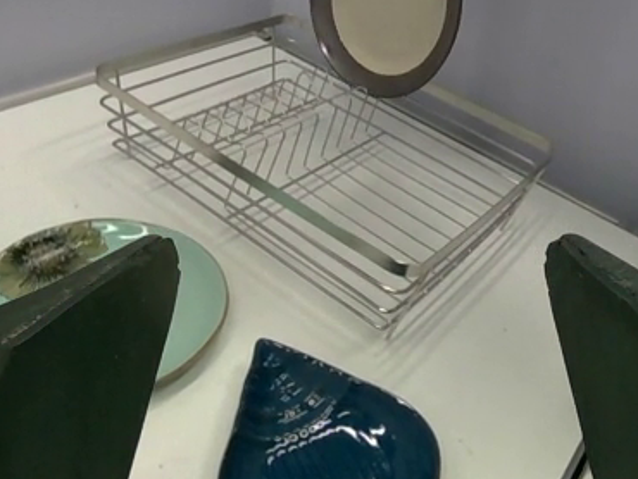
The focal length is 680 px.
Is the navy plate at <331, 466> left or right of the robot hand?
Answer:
left
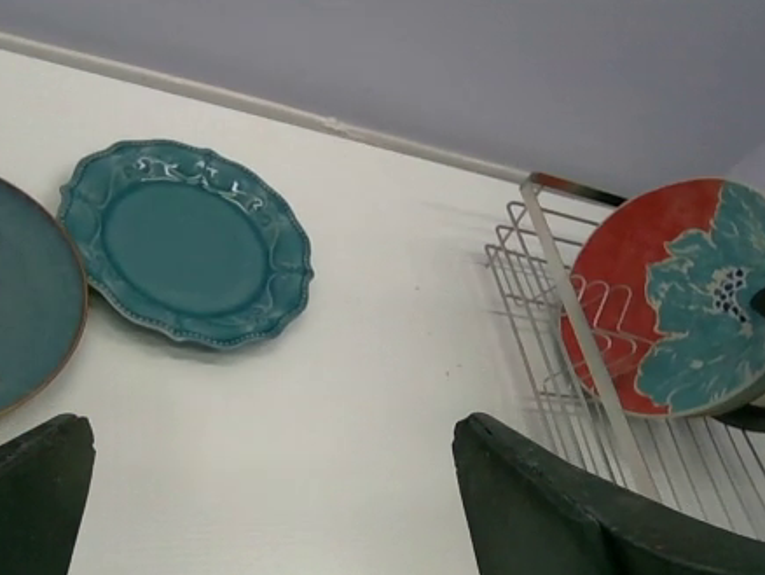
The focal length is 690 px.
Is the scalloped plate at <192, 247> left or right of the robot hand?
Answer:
left
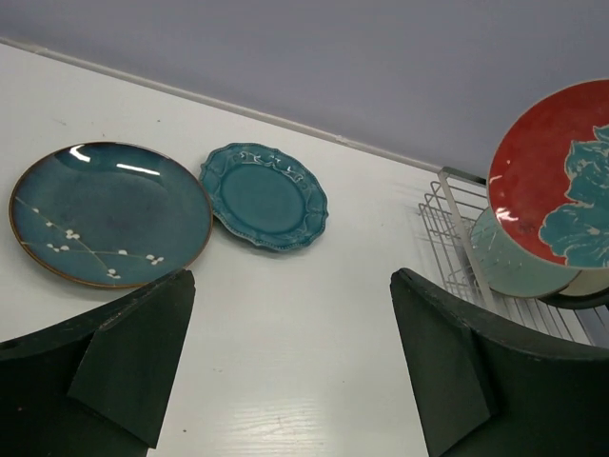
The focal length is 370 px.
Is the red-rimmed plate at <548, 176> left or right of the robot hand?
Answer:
right
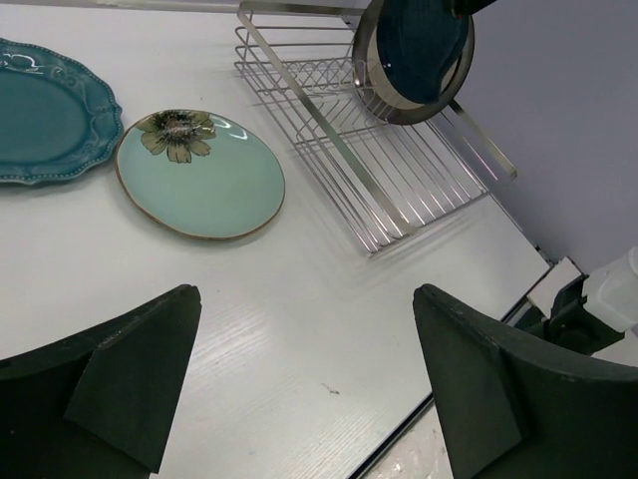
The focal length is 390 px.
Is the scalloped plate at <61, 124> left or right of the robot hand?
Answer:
left
